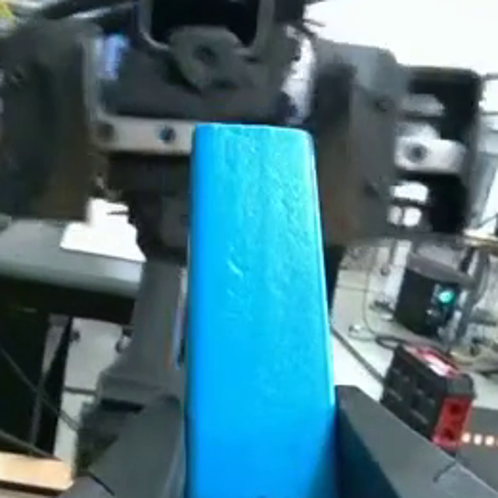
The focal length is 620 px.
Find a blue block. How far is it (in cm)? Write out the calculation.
Position in the image: (261, 370)
Edges: (186, 321), (328, 321)
Size in pixels = 328 - 186 = 142 px
True size: about 2.4 cm
Depth = focal length * true size / size in pixels = 620 * 2.4 / 142 = 10.5 cm
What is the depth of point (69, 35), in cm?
18.8
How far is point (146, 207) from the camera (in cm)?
22.8
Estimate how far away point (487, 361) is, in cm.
425.0
